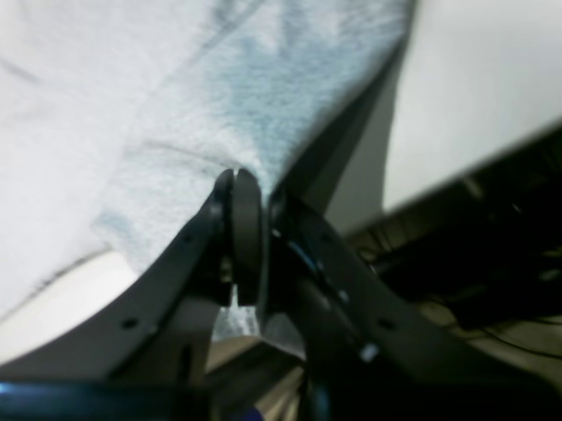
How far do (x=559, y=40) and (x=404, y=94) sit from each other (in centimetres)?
4.6

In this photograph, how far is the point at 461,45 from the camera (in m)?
0.112

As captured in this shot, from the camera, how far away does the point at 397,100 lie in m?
0.117

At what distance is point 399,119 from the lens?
0.117 meters

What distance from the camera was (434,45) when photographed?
116 mm

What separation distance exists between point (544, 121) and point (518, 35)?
0.098 ft

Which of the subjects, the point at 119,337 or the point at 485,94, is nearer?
the point at 119,337

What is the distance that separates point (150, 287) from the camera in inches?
2.63

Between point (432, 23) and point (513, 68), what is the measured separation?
0.106 feet

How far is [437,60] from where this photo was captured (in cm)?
11.6

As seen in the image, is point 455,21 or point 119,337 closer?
point 119,337

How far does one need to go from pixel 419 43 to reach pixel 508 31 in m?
0.027

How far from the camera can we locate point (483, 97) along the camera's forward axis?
10.8 cm

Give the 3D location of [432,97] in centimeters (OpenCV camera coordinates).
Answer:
(5.4, -4.1, 11.6)

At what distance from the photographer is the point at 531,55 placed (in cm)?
10.3

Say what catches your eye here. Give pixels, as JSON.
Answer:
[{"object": "T-shirt", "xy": [78, 116]}]

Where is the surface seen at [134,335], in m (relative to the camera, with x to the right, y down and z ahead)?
(-0.025, 0.021, 0.054)
